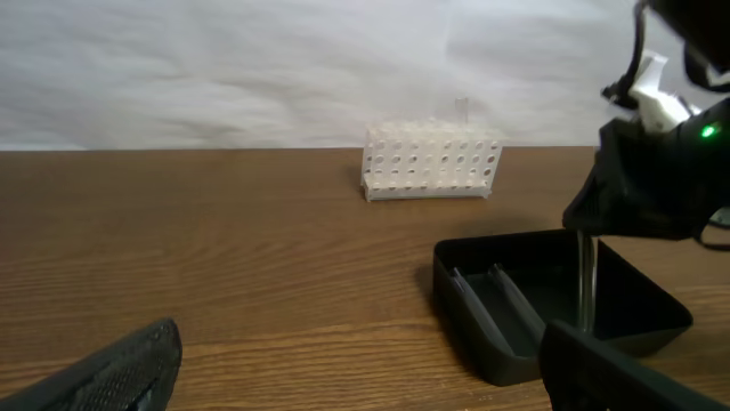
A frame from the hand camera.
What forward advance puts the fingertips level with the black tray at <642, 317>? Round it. About 19 centimeters.
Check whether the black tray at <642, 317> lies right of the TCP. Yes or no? Yes.
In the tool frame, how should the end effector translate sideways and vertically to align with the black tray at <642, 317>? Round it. 24 centimeters right, then 16 centimeters down.
